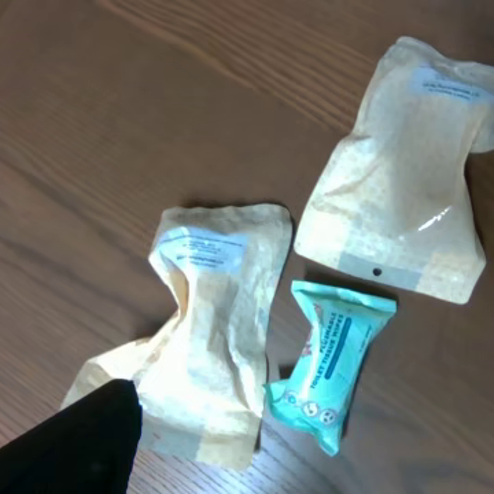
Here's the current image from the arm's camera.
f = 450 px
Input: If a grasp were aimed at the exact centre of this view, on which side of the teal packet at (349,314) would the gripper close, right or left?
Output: left
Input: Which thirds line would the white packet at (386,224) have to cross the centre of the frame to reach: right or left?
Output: left
